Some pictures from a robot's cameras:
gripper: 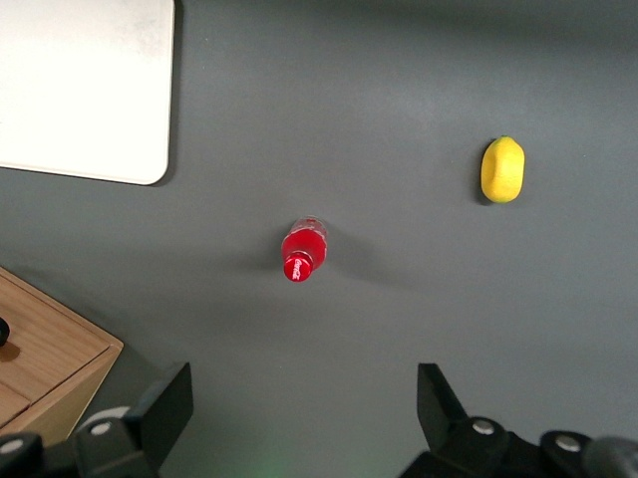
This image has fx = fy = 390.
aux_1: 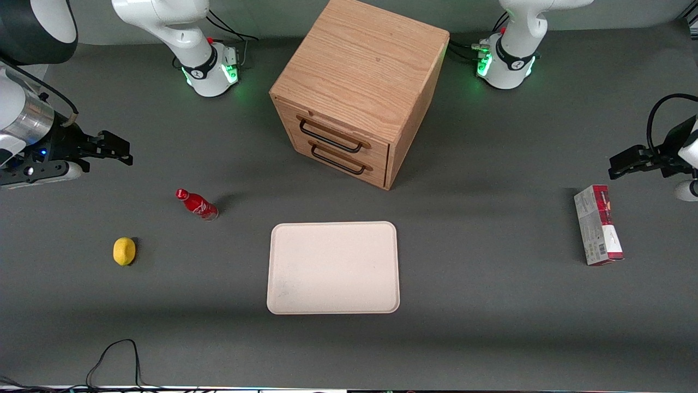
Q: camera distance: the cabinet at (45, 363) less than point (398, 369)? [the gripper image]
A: yes
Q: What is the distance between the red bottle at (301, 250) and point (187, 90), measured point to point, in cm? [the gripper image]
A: 29.6
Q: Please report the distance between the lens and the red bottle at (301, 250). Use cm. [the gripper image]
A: 40.3
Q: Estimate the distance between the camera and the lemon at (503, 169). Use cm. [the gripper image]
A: 49.3
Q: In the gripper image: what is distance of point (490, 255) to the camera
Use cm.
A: 55.8
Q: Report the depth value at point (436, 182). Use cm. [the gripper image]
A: 54.0
